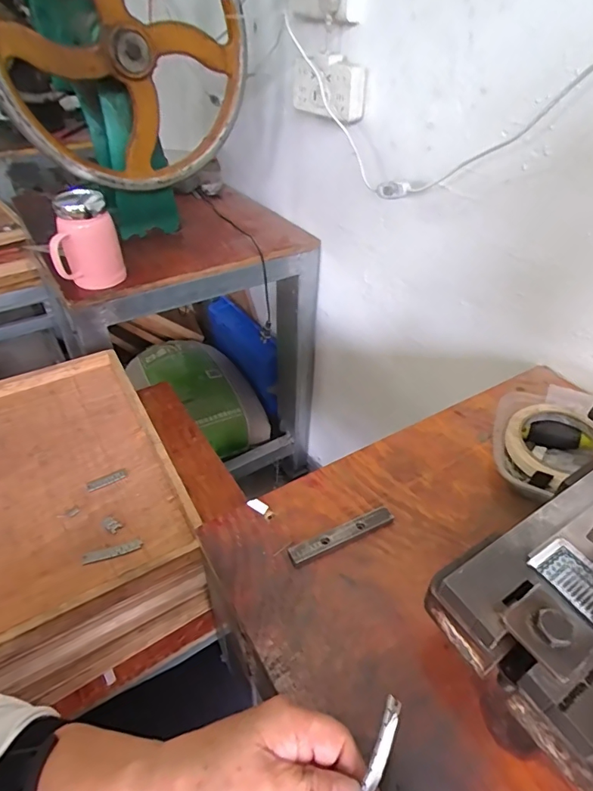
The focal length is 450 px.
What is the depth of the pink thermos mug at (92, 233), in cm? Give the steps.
Opposite edges: (86, 188), (86, 290)
True size: about 16.6 cm
Size in the image = 290 - 188 = 102 px
Distance from the camera = focal length * true size / size in the image = 450 * 16.6 / 102 = 73.2 cm
